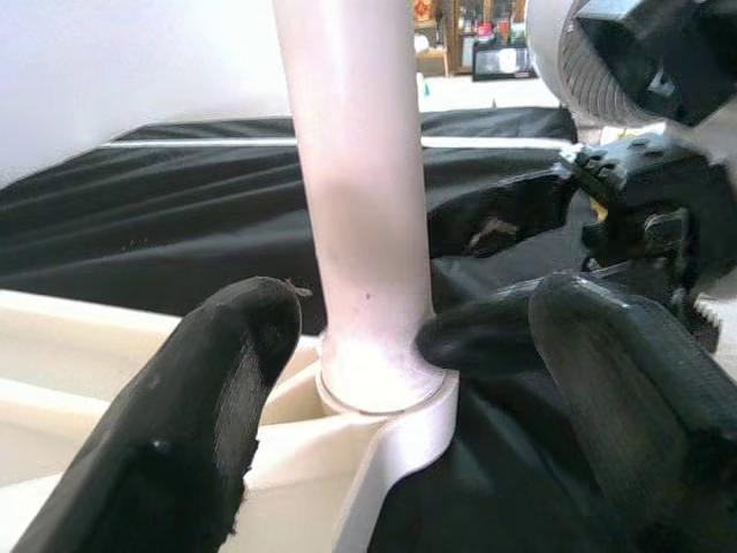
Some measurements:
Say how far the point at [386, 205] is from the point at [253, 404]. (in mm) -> The estimated distance from the point at [253, 404] to the point at [386, 205] is 71 millimeters.
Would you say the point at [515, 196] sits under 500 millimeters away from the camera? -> Yes.
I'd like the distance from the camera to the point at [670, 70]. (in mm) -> The range from the camera to the point at [670, 70] is 123 millimeters.
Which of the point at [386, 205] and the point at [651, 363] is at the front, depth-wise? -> Of the two, the point at [386, 205] and the point at [651, 363], the one nearest the camera is the point at [651, 363].
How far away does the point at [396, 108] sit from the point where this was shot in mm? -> The distance between the camera and the point at [396, 108] comes out to 121 millimeters.
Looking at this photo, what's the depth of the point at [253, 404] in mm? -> In camera coordinates, the point at [253, 404] has a depth of 77 millimeters.
